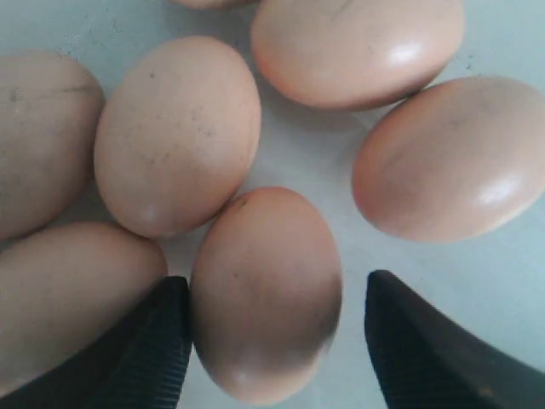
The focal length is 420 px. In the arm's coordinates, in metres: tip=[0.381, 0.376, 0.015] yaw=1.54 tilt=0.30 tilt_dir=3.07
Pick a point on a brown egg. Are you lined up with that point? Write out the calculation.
Brown egg: at (267, 280)
Where the gripper would land: (276, 304)
Gap right in the image ≈ -0.003 m
Gap up in the image ≈ 0.012 m
Image right, in the arm's axes = (cos(yaw), sin(yaw)) = (cos(1.54), sin(1.54)) = (0.031, 1.000)
Image up, in the arm's axes = (-sin(yaw), cos(yaw)) = (-1.000, 0.031)
Move = gap right × image right + gap up × image up = -0.003 × (0.031, 1.000) + 0.012 × (-1.000, 0.031) = (-0.012, -0.003) m
New position = tip + move = (0.381, 0.376) + (-0.012, -0.003) = (0.369, 0.373) m
Length of the move = √((-0.012)² + (-0.003)²) = 0.012 m
Lined up (within 0.02 m)? 0.012 < 0.02, so yes
